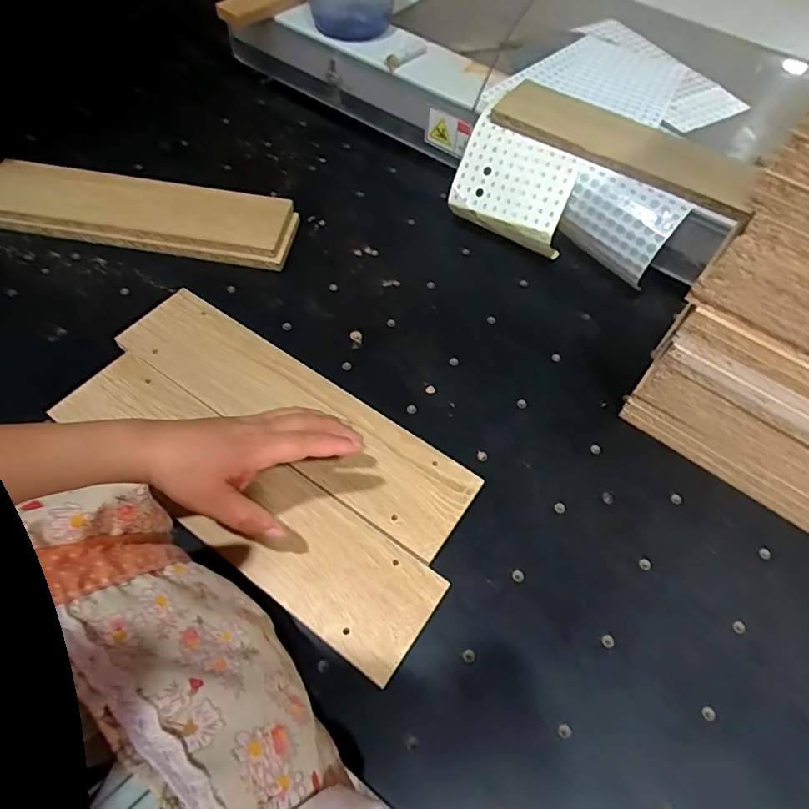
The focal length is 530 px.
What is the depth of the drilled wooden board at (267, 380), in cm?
50.6
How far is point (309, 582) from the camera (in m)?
0.453
